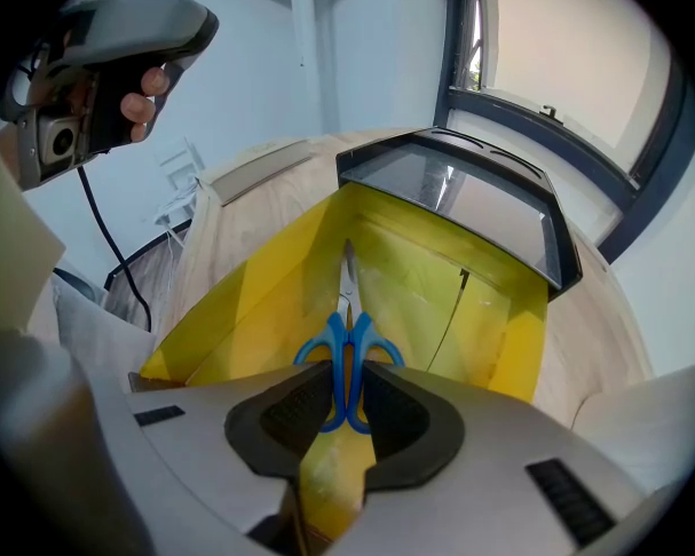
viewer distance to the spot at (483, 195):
5in
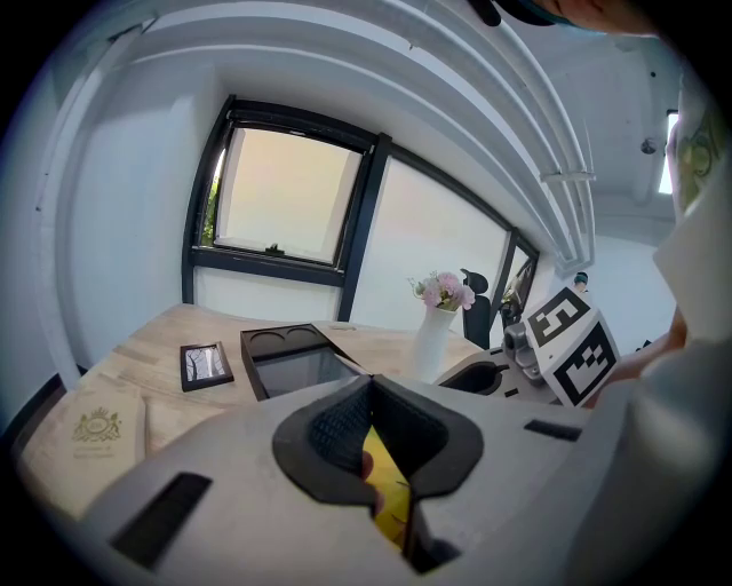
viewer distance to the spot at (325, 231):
42in
